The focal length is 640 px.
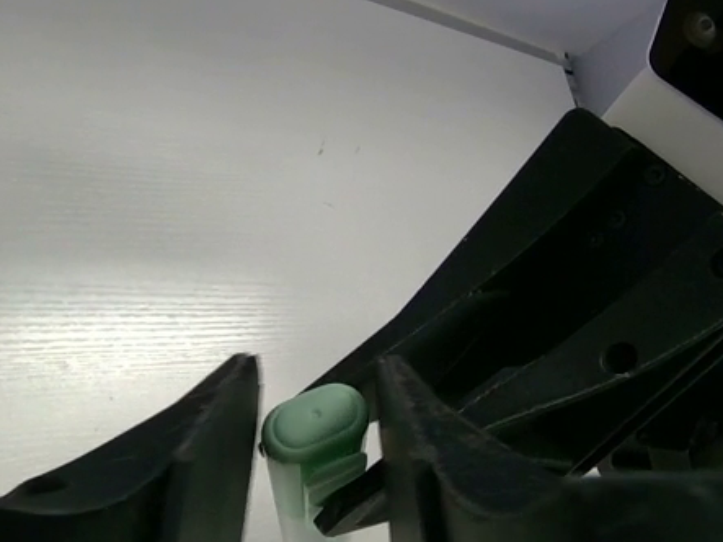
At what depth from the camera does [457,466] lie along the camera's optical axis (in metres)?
0.08

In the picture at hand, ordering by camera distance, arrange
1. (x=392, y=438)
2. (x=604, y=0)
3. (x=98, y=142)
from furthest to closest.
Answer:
(x=604, y=0)
(x=98, y=142)
(x=392, y=438)

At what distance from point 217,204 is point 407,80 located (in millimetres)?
291

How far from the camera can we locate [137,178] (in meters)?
0.45

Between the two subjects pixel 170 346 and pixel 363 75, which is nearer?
pixel 170 346

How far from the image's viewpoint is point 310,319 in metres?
0.50

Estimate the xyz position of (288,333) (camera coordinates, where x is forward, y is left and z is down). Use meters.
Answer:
(0.480, 0.056, 0.048)

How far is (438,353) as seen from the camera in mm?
175

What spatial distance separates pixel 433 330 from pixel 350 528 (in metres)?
0.05

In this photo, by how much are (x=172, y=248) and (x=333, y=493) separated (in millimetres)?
340

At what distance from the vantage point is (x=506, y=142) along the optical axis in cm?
75.4

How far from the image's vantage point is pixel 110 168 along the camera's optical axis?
43.8 centimetres

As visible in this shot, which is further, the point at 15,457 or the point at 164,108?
the point at 164,108

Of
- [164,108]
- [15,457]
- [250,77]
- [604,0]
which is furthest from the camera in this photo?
[604,0]

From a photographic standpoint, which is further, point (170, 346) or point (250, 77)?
point (250, 77)

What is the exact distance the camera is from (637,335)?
15.1 cm

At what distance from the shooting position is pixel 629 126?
189 millimetres

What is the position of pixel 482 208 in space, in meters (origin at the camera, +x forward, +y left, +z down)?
(0.682, -0.127, -0.066)

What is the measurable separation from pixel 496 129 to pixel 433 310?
0.63 metres

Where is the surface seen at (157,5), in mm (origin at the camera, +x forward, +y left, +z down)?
(512, 164, -212)

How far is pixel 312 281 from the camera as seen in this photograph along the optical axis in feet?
1.68

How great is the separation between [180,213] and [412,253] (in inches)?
8.81

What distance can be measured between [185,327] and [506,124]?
1.620 ft
